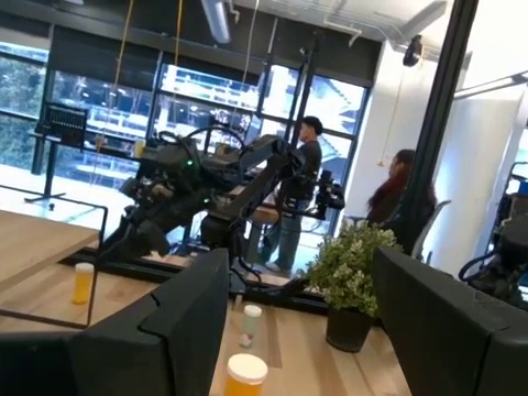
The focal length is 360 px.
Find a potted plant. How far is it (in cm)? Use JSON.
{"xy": [341, 265], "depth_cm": 56.2}
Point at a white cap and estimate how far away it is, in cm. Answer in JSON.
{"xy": [248, 369], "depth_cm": 39.0}
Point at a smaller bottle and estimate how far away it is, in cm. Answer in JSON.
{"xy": [253, 311], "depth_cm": 55.4}
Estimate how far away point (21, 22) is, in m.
3.746
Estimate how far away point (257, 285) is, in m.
0.774
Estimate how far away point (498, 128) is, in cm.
374.5
